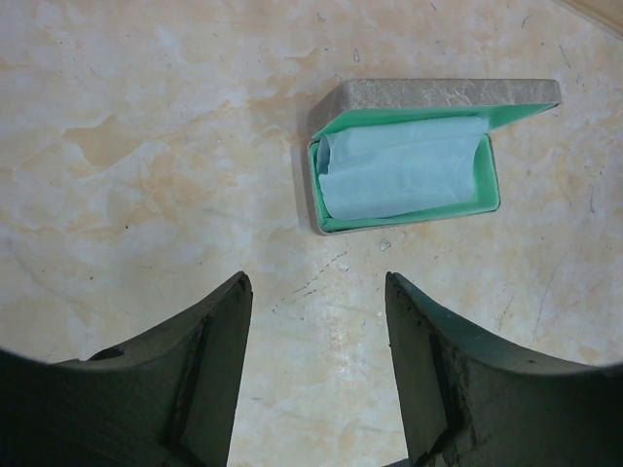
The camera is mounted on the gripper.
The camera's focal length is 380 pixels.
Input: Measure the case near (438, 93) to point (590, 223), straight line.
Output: 10 inches
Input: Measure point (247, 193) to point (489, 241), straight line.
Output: 8 inches
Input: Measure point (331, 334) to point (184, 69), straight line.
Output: 8 inches
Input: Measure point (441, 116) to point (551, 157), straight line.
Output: 6 inches
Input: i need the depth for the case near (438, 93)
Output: 8 inches
